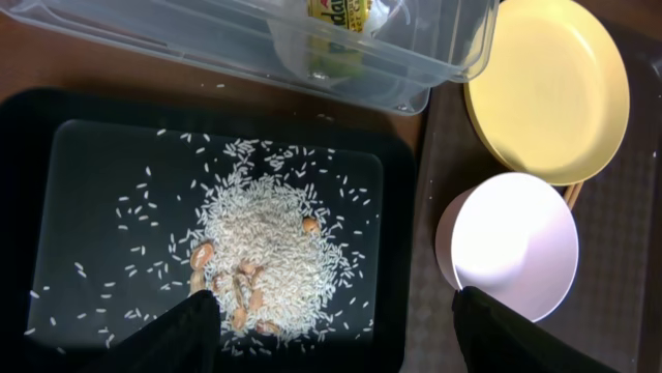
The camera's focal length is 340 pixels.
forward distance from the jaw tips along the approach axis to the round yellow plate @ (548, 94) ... 0.273 m
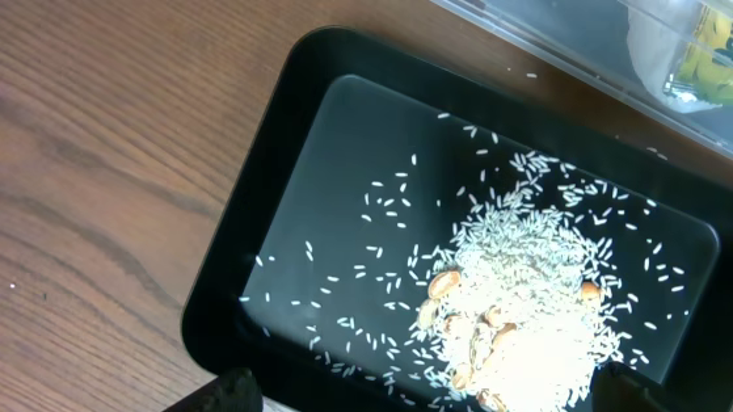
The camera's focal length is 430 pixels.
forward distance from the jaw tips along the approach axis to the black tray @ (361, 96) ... 0.189 m
